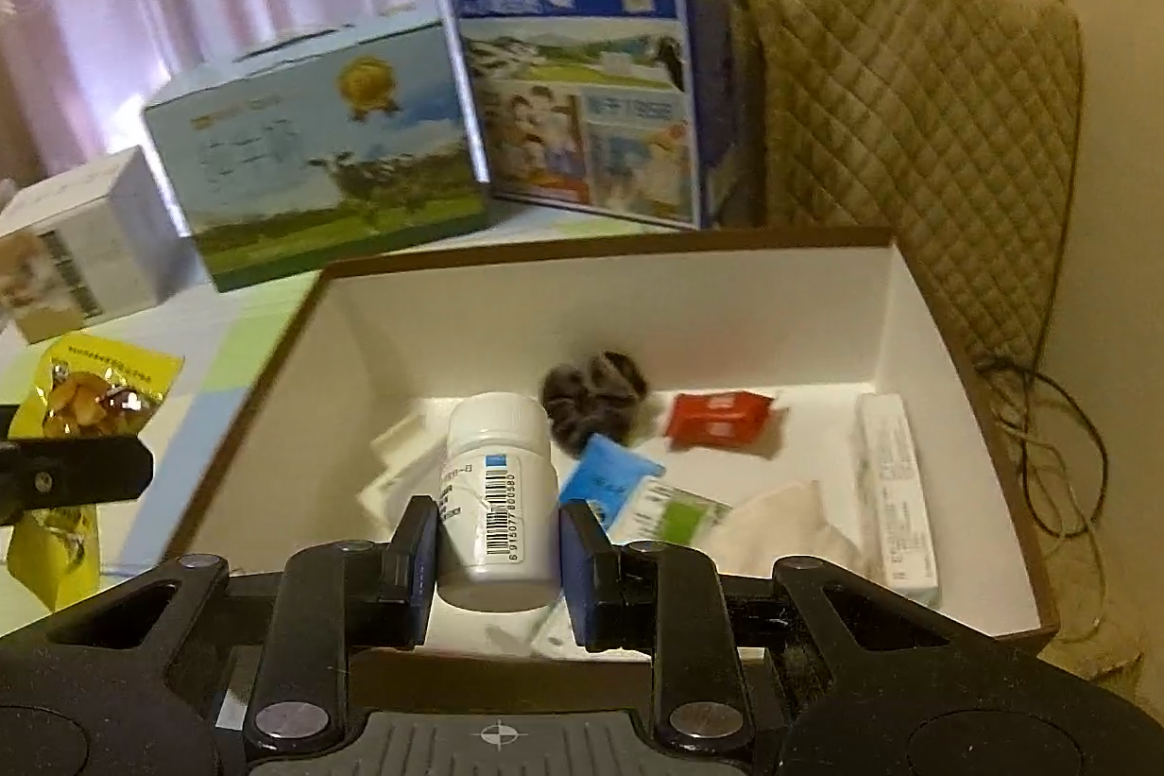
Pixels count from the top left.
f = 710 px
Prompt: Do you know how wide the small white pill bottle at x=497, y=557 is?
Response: Around 2.2 centimeters

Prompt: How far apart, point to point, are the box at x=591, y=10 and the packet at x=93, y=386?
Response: Around 45.6 centimeters

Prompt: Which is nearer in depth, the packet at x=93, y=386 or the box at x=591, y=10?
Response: The packet

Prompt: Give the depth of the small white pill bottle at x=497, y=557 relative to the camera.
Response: Around 12.4 centimeters

